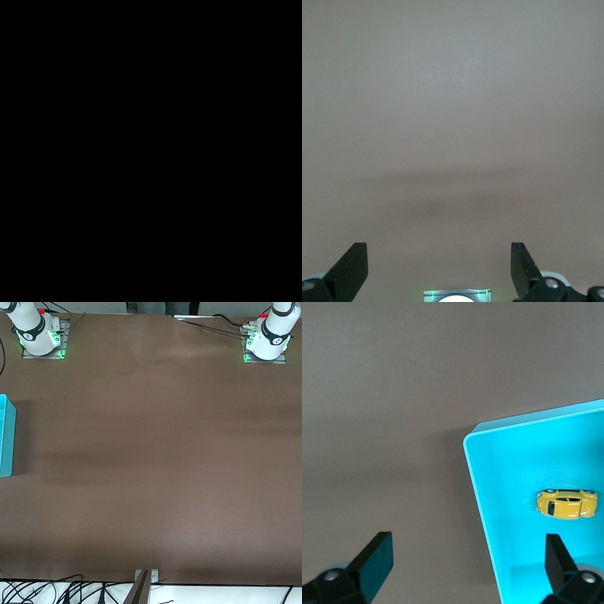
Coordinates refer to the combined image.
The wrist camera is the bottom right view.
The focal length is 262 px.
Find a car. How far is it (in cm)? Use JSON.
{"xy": [567, 503], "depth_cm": 44.2}
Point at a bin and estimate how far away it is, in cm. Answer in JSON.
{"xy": [480, 484], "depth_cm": 39.4}
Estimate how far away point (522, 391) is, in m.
0.42
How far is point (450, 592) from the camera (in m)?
0.54
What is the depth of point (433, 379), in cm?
41.5
